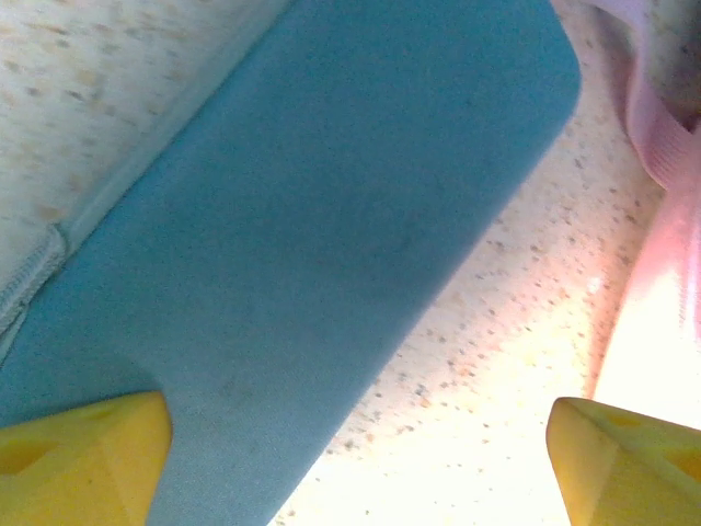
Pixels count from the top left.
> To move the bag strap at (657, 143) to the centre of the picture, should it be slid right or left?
Left
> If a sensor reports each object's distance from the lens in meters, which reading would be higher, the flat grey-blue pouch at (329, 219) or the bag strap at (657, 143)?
The bag strap
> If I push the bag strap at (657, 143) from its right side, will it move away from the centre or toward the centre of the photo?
Toward the centre
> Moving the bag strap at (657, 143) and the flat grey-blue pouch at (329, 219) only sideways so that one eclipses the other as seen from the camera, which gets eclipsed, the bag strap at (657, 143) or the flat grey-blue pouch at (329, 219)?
The bag strap
